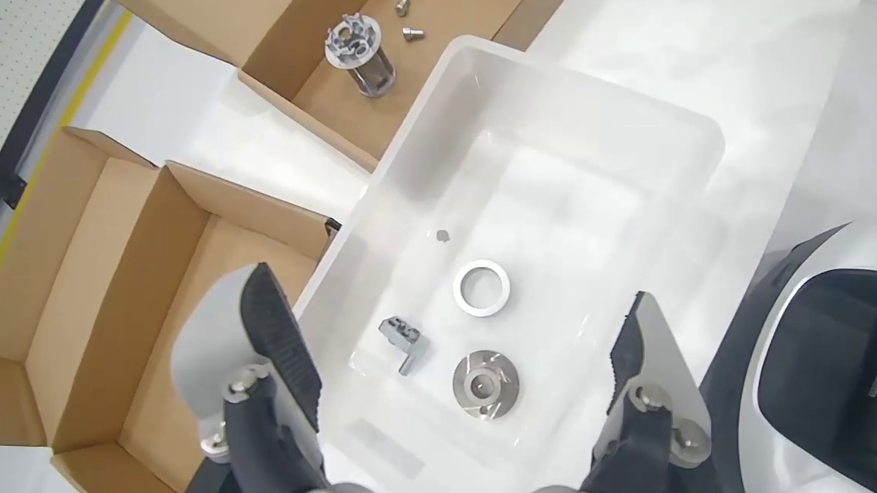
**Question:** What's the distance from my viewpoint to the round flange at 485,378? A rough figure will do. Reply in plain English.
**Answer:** I'd estimate 30 cm.

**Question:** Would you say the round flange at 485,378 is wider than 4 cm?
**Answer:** Yes.

